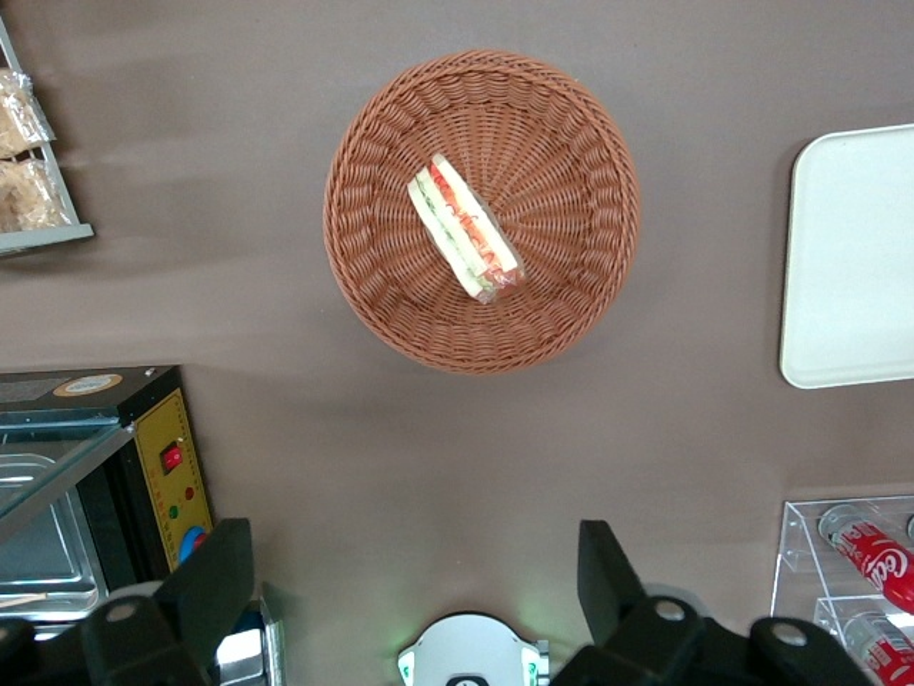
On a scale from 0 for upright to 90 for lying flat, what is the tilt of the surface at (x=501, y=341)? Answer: 35 degrees.
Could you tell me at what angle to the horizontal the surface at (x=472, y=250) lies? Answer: 43 degrees.
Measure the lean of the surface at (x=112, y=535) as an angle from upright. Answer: 83 degrees.
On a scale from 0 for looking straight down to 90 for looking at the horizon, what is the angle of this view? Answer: 17 degrees.
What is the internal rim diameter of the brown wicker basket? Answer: 272 millimetres.
